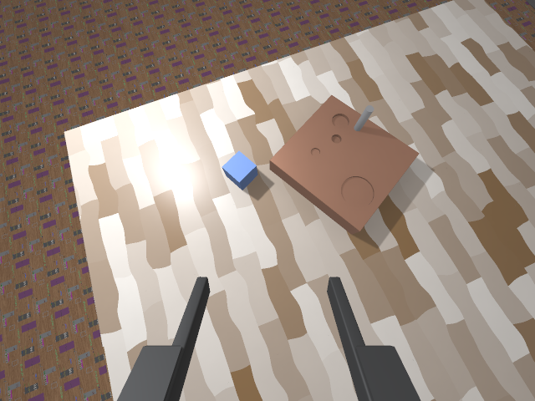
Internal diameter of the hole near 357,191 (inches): 2.0 inches
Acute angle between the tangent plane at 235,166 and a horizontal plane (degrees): 0 degrees
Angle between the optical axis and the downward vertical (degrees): 16 degrees
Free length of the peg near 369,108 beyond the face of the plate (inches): 1.9 inches
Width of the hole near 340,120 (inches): 1.2 inches
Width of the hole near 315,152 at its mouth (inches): 0.6 inches
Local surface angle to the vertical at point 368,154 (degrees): 90 degrees
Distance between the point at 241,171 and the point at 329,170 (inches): 5.6 inches
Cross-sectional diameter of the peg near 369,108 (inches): 0.5 inches
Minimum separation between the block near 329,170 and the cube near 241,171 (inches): 0.9 inches
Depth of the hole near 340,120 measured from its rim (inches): 0.2 inches
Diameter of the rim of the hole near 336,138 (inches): 0.7 inches
